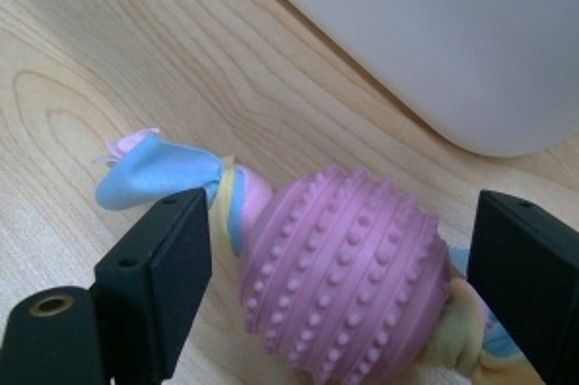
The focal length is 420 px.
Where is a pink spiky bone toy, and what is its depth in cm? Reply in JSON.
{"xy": [356, 306], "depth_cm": 8.4}
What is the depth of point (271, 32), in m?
0.173
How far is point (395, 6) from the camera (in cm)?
12.9
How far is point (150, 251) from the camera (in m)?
0.070
